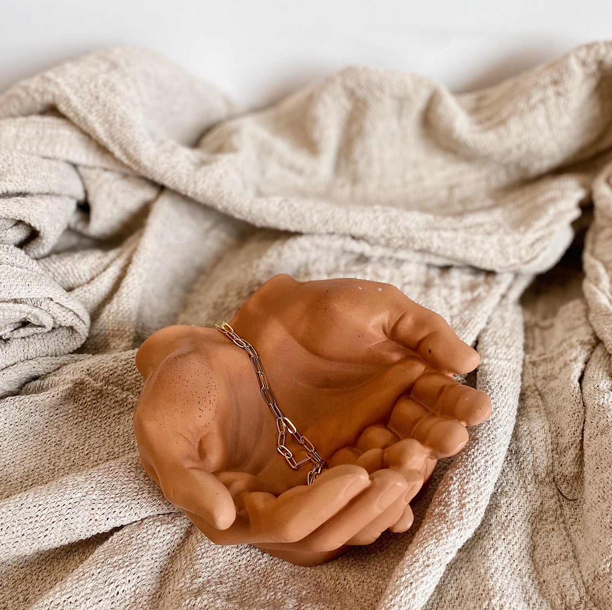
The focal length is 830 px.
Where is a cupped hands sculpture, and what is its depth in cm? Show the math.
Position in the image: (330, 399)
Edges: (141, 453), (474, 367)
Size in pixels = sqrt((474 - 141)^2 + (453 - 367)^2) = 344 px
True size: about 15.3 cm
Distance = focal length * true size / size in pixels = 830 * 15.3 / 344 = 36.9 cm
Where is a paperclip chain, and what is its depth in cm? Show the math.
Position in the image: (277, 412)
Edges: (225, 322), (315, 478)
Size in pixels = sqrt((315 - 225)^2 + (478 - 322)^2) = 180 px
True size: about 8.4 cm
Distance = focal length * true size / size in pixels = 830 * 8.4 / 180 = 38.7 cm
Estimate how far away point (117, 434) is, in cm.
42.3
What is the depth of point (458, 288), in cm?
47.8
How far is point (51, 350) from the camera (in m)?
0.450
